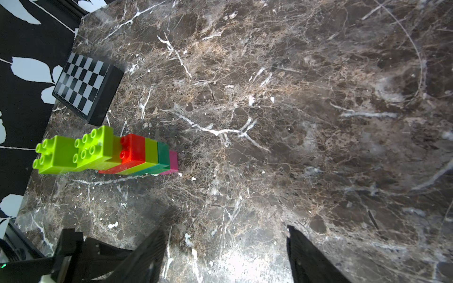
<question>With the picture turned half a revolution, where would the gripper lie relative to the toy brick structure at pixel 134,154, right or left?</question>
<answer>left</answer>
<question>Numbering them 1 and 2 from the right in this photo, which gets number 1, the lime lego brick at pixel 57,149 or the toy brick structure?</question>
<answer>the toy brick structure</answer>
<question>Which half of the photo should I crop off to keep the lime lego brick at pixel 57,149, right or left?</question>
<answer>right</answer>
